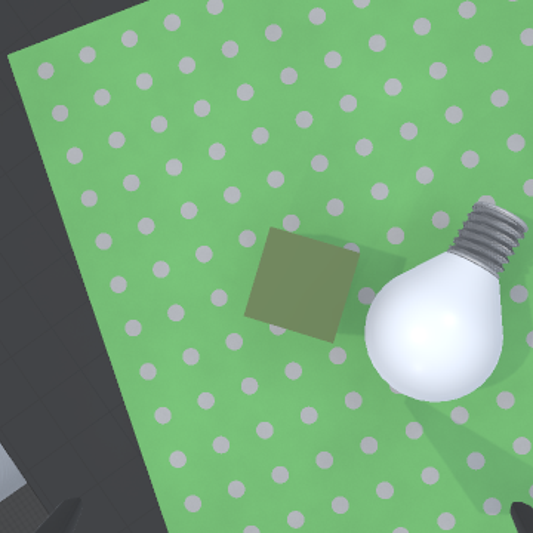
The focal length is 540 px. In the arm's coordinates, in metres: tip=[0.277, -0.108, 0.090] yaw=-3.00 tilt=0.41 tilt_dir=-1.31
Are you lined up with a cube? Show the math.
Cube: at (301, 285)
Spot straight below the gripper: (313, 376)
Error right in the image ≈ -0.005 m
Error up in the image ≈ 0.046 m
Image right, in the arm's axes = (cos(yaw), sin(yaw)) = (cos(-3.00), sin(-3.00)) = (-0.990, -0.141)
Image up, in the arm's axes = (-sin(yaw), cos(yaw)) = (0.141, -0.990)
Move = error right × image right + error up × image up = -0.005 × (-0.990, -0.141) + 0.046 × (0.141, -0.990) = (0.011, -0.045) m
Target = tip + move = (0.277, -0.108) + (0.011, -0.045) = (0.288, -0.153) m
Distance to move = √(0.011² + (-0.045)²) = 0.046 m
Lined up (within 0.02 m)? 0.046 ≥ 0.02, so no
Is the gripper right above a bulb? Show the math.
Bulb: at (446, 313)
Spot straight below the gripper: (313, 376)
Error right in the image ≈ 0.053 m
Error up in the image ≈ 0.036 m
Image right, in the arm's axes = (cos(yaw), sin(yaw)) = (cos(-3.00), sin(-3.00)) = (-0.990, -0.141)
Image up, in the arm's axes = (-sin(yaw), cos(yaw)) = (0.141, -0.990)
Move = error right × image right + error up × image up = 0.053 × (-0.990, -0.141) + 0.036 × (0.141, -0.990) = (-0.047, -0.043) m
Target = tip + move = (0.277, -0.108) + (-0.047, -0.043) = (0.230, -0.151) m
Distance to move = √((-0.047)² + (-0.043)²) = 0.064 m
Lined up (within 0.02 m)? 0.064 ≥ 0.02, so no
